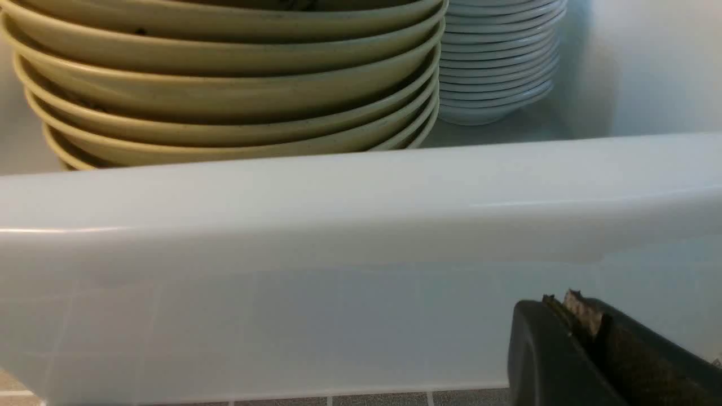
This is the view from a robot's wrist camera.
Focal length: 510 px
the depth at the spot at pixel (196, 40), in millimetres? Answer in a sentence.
From where the picture was taken, the spot at pixel (196, 40) is about 173 mm away.
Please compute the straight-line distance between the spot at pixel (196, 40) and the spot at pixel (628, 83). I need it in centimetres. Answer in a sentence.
The direct distance between the spot at pixel (196, 40) and the spot at pixel (628, 83) works out to 26.5 cm.
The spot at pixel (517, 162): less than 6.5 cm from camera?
Nope
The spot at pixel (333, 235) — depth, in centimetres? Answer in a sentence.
Relative to the camera, the spot at pixel (333, 235) sits at a depth of 12.2 cm.
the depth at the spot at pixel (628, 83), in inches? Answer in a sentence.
Relative to the camera, the spot at pixel (628, 83) sits at a depth of 12.5 in.
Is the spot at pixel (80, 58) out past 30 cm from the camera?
Nope
